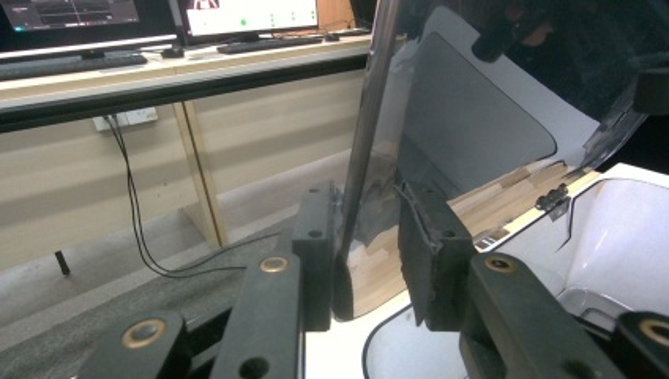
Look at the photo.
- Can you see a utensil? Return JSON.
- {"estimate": false}
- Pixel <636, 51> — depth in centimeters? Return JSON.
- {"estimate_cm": 17.7}
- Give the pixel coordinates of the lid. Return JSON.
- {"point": [474, 119]}
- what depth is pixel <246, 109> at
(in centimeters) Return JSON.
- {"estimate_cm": 128.3}
